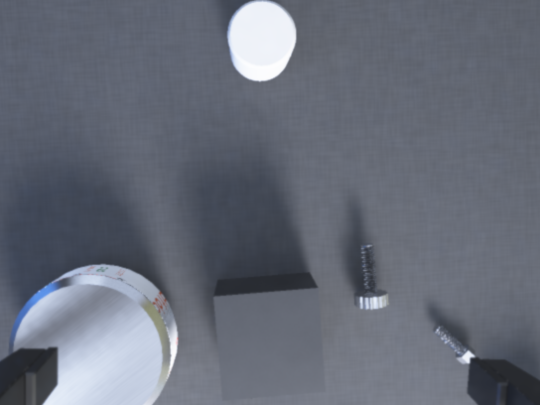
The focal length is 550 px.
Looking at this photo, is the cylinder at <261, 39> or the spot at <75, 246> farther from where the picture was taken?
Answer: the spot at <75, 246>
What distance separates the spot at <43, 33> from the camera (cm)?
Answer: 30.4 cm
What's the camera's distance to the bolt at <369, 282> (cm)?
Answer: 31.0 cm
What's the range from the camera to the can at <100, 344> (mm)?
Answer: 284 mm
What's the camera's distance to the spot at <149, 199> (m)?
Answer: 0.314 m
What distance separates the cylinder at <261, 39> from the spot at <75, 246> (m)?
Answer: 0.157 m
